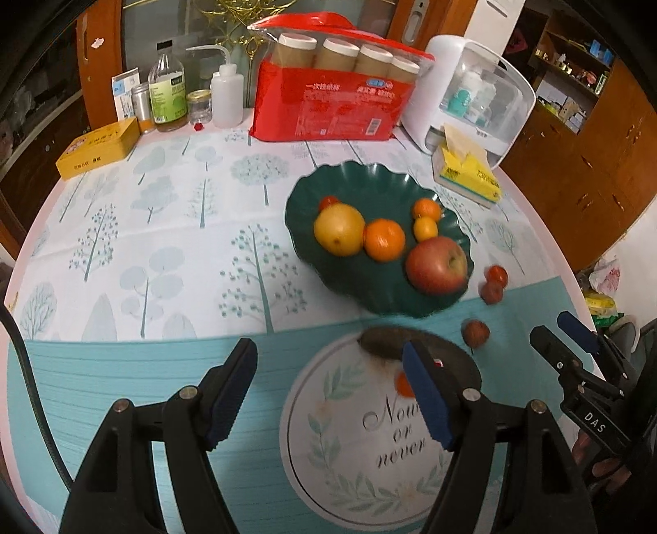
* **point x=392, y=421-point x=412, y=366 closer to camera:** point x=412, y=366
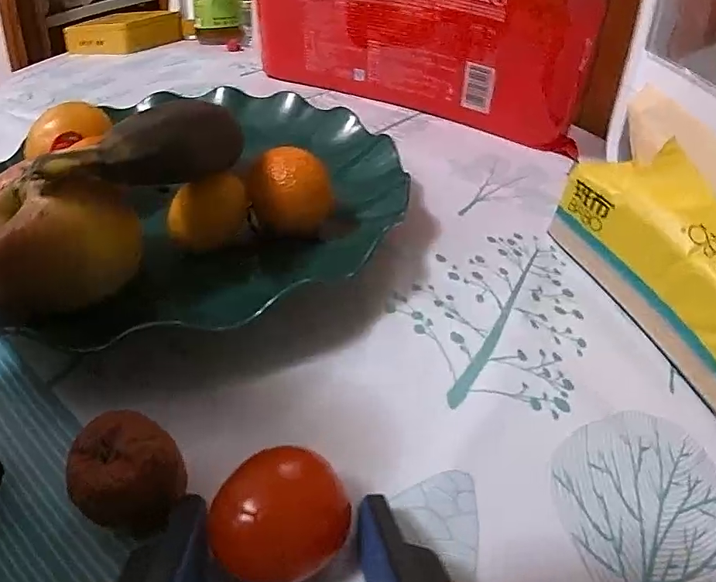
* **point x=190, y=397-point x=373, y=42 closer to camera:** point x=190, y=397
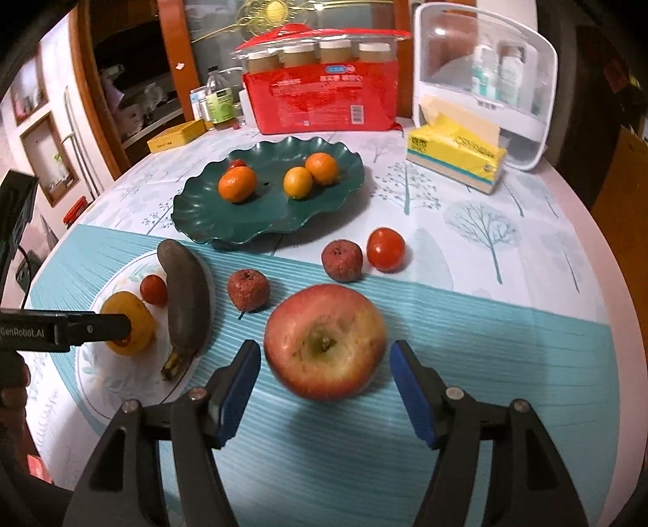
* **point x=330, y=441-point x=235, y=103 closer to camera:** point x=330, y=441
